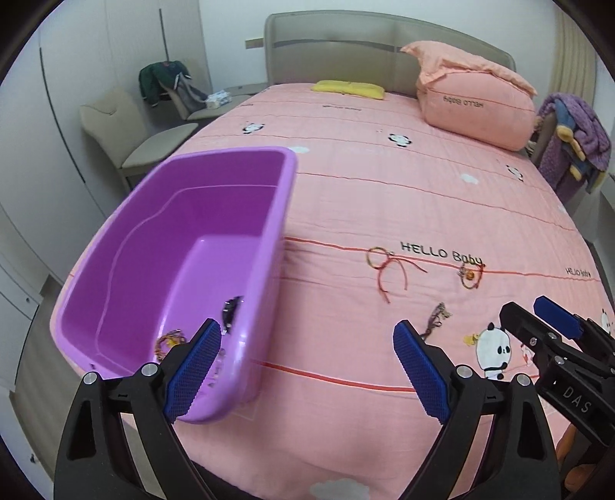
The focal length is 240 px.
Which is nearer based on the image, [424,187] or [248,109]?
[424,187]

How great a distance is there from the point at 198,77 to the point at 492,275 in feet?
6.425

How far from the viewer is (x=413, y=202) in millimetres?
529

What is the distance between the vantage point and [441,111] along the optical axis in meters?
0.798

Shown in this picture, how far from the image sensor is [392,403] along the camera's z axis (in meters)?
0.259

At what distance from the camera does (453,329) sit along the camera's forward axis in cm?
32.6

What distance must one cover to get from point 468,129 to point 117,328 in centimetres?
138.4

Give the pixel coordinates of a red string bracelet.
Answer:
[380,272]

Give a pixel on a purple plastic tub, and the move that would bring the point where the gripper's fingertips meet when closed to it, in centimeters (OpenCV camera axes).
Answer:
(215,162), offset (-15.4, -19.4, 21.8)

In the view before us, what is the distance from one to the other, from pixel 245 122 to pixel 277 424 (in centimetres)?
109.1

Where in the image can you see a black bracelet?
[230,308]

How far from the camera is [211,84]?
5.467 ft

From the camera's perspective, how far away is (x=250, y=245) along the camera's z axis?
1.475 feet

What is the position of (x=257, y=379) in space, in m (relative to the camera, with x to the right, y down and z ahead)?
(-0.066, 0.158, 0.272)

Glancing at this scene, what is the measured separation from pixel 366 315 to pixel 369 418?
157mm

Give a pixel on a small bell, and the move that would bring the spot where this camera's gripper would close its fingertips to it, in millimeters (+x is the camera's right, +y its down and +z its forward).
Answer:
(470, 276), offset (319, 2, 254)

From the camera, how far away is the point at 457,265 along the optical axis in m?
0.408

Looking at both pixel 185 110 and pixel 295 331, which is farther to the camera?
pixel 185 110

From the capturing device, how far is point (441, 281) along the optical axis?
0.387 metres

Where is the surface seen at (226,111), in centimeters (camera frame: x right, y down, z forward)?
(-48.4, -87.1, 114.7)

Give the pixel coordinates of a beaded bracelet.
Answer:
(169,341)

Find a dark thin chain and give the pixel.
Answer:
(436, 321)

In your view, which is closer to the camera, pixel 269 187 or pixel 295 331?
pixel 295 331
